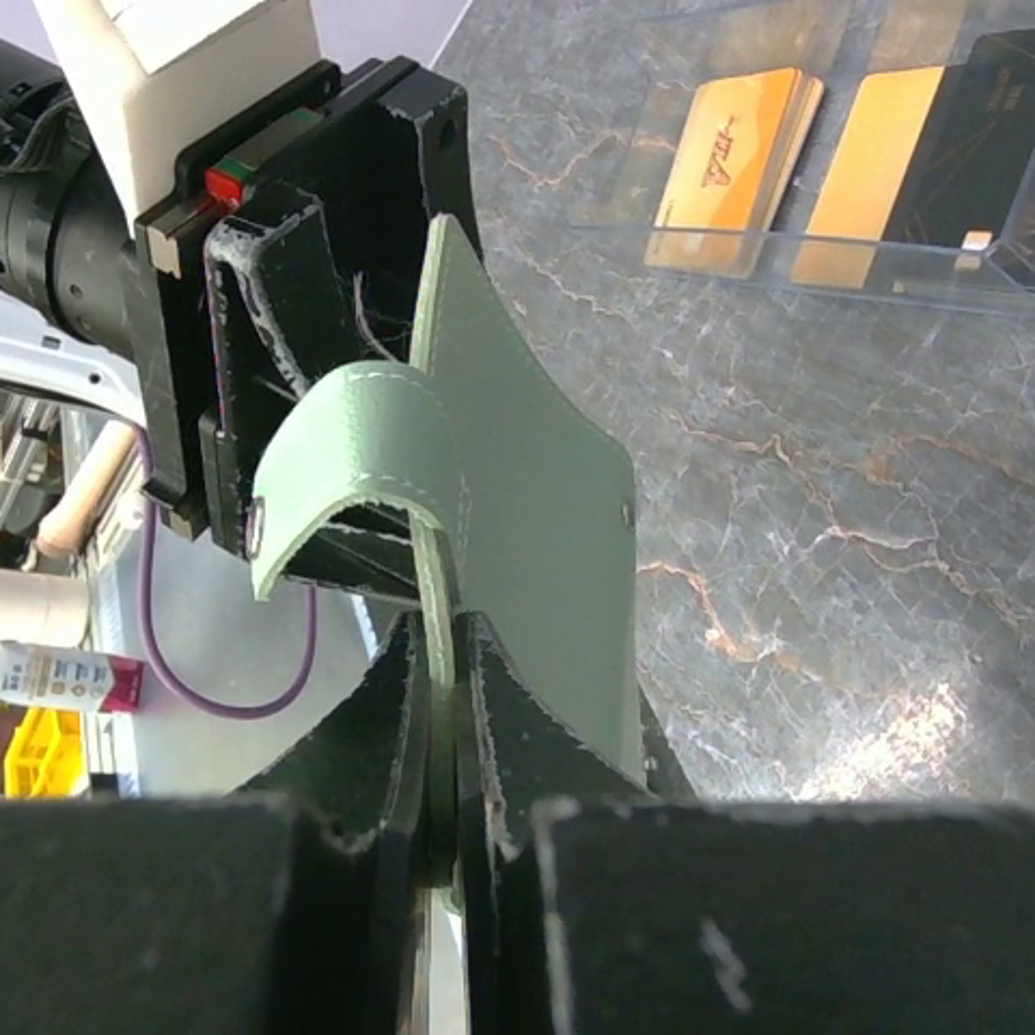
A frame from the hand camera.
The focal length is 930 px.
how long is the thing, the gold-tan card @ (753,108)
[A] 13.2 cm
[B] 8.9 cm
B
